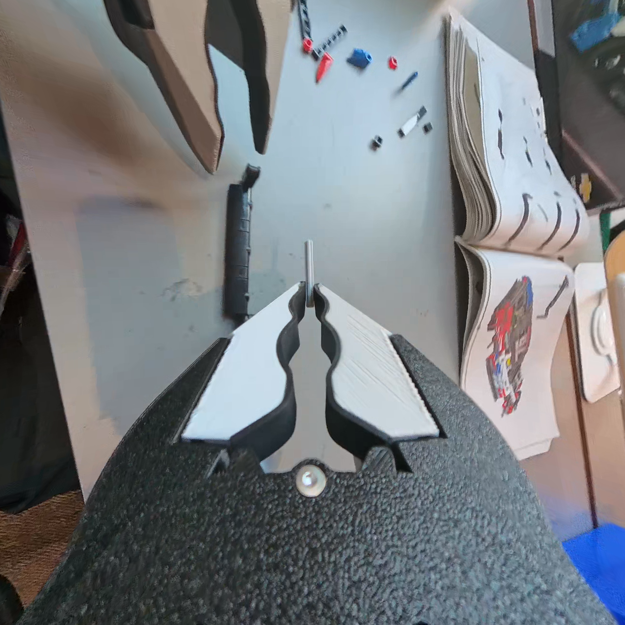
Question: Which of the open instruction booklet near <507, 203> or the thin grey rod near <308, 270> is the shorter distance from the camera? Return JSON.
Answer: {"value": "thin grey rod"}

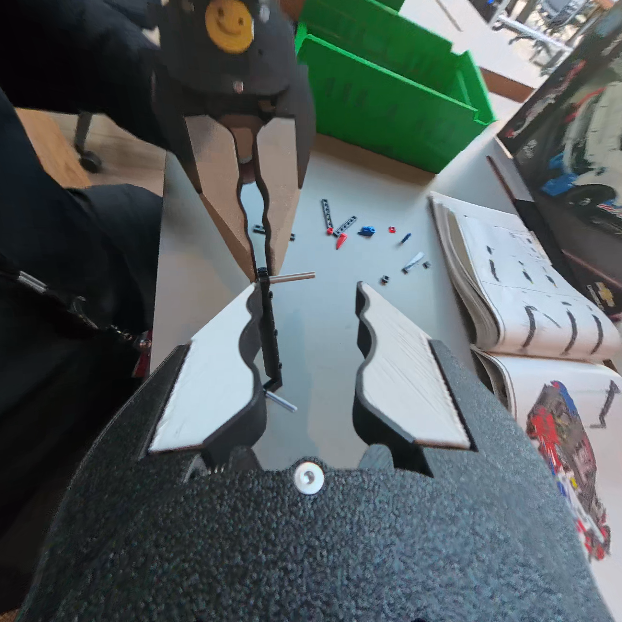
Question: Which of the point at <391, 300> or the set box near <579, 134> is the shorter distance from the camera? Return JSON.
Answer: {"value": "point at <391, 300>"}

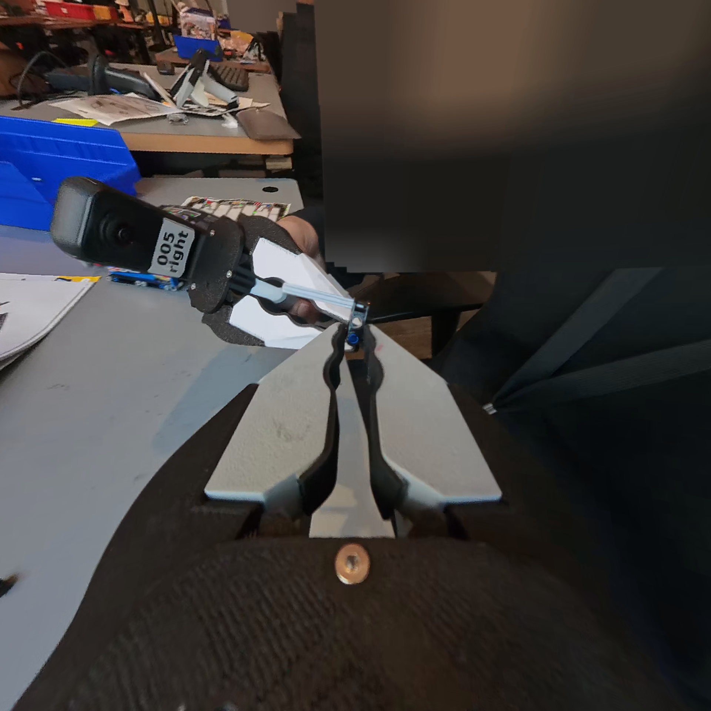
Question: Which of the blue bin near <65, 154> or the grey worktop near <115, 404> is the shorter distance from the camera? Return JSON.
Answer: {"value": "grey worktop"}

